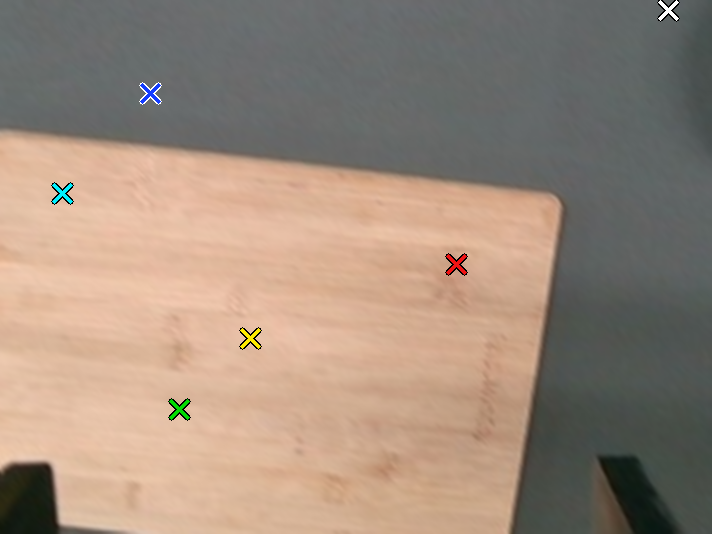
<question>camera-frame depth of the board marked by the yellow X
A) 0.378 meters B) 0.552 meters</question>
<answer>B) 0.552 meters</answer>
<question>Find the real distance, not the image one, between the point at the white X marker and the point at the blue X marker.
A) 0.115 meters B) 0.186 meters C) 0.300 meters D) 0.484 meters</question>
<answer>C) 0.300 meters</answer>
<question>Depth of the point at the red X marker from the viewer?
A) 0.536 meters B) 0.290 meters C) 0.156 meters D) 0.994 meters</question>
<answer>A) 0.536 meters</answer>
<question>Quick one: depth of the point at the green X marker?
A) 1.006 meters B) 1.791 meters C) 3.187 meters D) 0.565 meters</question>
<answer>D) 0.565 meters</answer>
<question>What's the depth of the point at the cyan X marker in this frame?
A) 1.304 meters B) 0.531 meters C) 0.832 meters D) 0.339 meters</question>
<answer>B) 0.531 meters</answer>
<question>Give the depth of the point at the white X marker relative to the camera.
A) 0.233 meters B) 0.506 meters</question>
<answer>B) 0.506 meters</answer>
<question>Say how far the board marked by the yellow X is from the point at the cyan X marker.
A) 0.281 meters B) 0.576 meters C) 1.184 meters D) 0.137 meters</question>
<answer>D) 0.137 meters</answer>
